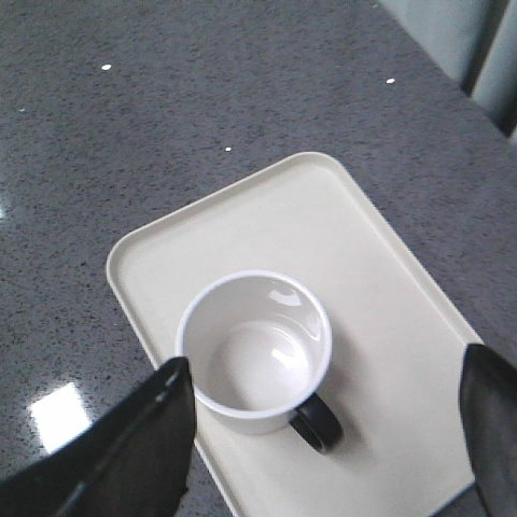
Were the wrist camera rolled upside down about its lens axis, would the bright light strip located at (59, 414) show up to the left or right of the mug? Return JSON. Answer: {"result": "right"}
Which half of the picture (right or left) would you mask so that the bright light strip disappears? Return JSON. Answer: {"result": "left"}
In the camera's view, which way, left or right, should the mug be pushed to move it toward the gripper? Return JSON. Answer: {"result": "right"}
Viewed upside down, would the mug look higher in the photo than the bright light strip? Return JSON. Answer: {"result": "no"}
